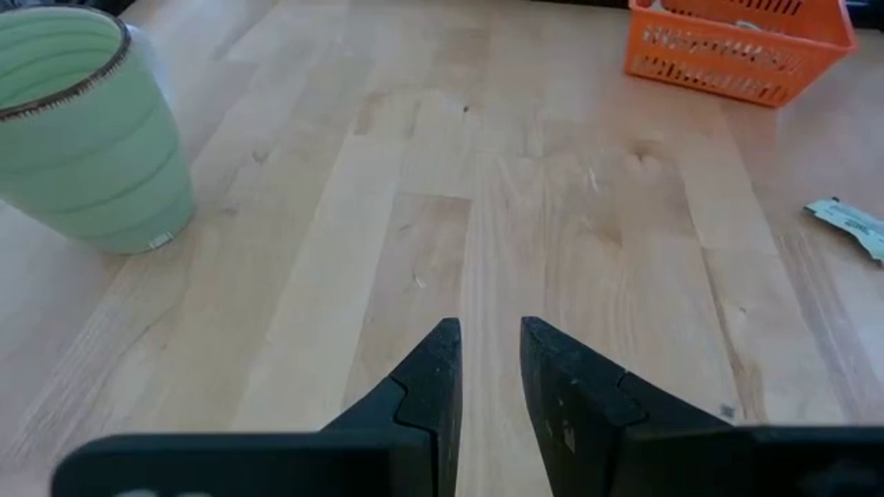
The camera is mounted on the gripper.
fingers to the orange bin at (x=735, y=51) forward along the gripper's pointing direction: 26.0 cm
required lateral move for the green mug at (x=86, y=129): Left
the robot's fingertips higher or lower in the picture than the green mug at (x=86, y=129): Lower
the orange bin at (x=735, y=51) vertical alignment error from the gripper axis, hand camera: Up by 8.4 cm
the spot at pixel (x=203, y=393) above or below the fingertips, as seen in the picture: Below
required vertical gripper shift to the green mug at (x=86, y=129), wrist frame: Up by 4.1 cm
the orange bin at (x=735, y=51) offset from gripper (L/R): Right by 20.2 cm
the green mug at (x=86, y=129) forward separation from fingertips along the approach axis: 9.1 cm
